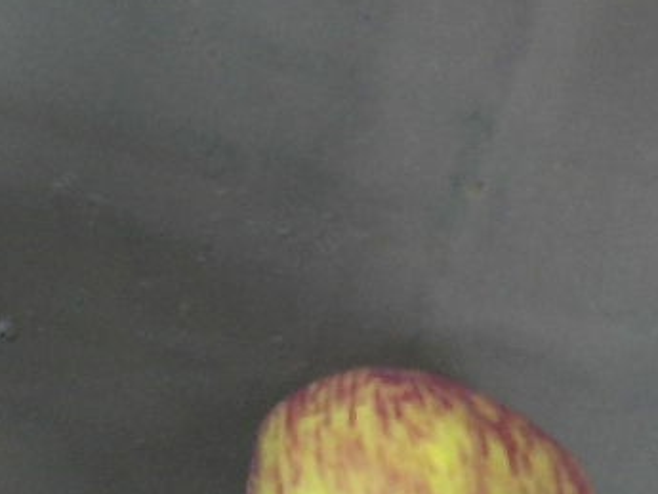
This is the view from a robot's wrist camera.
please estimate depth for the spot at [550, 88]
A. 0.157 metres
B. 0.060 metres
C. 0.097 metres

A.

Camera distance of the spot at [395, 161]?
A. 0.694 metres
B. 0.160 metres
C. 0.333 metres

B.

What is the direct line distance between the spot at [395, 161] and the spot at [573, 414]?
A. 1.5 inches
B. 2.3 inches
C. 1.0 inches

B.

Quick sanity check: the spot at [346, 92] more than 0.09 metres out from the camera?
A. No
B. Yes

B.

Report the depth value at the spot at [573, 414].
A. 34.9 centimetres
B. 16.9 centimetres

B.

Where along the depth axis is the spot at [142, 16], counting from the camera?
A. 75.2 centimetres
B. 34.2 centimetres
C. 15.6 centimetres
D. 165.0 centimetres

C.

